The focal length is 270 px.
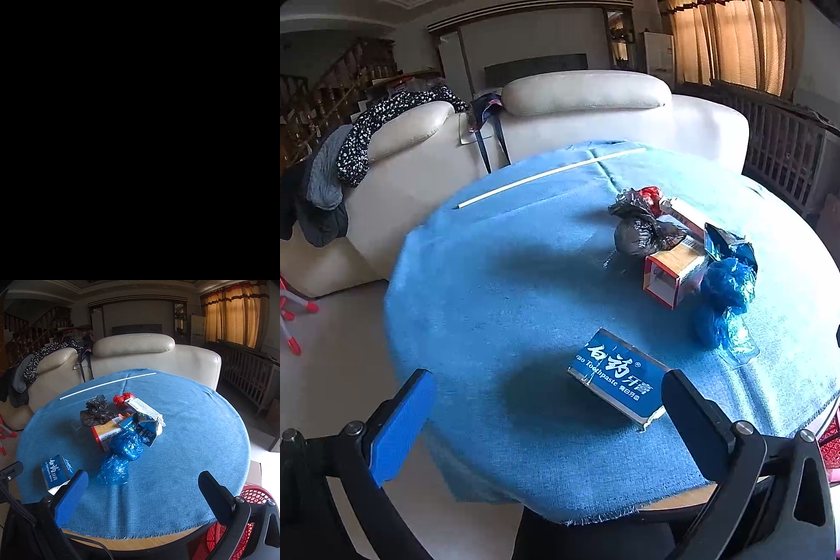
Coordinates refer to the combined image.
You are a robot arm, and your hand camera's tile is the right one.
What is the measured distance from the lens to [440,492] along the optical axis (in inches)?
24.16

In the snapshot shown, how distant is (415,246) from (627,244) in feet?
1.245

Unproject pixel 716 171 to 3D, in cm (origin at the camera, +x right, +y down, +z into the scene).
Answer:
(43.1, -30.3, 59.2)

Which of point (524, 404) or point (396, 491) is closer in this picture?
point (524, 404)

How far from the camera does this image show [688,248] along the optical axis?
0.290 meters

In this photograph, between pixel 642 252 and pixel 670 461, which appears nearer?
pixel 670 461

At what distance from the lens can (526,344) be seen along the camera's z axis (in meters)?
0.273

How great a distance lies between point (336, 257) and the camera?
40.62 inches

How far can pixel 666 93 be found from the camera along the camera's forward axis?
64.1 cm

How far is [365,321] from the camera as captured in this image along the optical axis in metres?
1.136

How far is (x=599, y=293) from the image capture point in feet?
1.039

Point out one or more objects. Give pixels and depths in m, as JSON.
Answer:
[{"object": "blue toothpaste box", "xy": [619, 377], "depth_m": 0.194}]

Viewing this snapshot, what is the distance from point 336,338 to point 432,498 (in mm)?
1041

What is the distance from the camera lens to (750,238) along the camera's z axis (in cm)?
37.3

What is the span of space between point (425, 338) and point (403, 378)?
0.060m

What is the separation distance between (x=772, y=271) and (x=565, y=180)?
1.513 ft

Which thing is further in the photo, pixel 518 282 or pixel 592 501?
pixel 518 282

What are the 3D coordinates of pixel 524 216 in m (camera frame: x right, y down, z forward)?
(-0.064, -0.118, 0.468)
